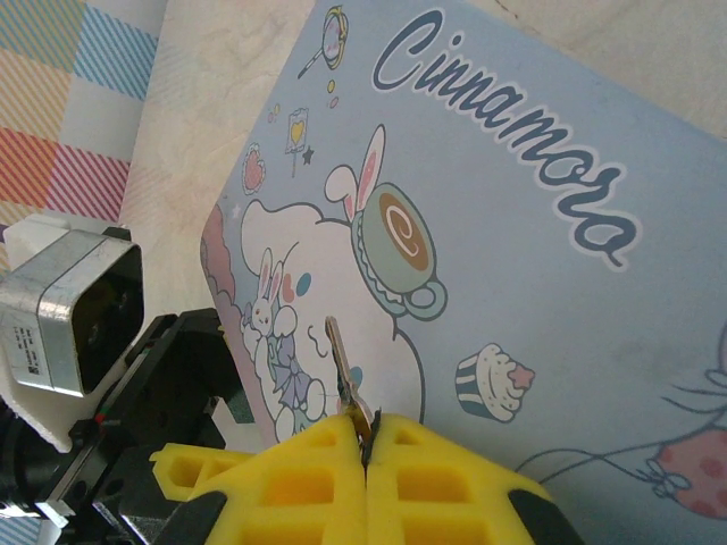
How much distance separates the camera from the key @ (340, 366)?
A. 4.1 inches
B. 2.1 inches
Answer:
A. 4.1 inches
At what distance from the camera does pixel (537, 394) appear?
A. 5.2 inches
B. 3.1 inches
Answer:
B. 3.1 inches
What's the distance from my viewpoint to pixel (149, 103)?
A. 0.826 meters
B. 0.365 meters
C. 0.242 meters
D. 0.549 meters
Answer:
D. 0.549 meters
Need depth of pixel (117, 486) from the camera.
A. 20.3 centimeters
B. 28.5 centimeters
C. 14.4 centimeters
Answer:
C. 14.4 centimeters
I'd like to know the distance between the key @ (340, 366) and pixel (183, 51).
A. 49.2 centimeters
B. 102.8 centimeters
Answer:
A. 49.2 centimeters
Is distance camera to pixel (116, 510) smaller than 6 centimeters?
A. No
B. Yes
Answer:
A. No
